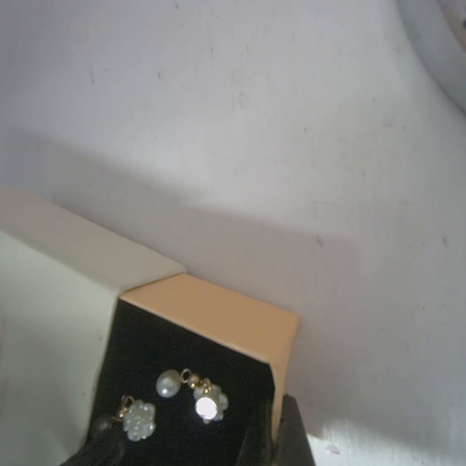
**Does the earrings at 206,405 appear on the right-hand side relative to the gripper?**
No.

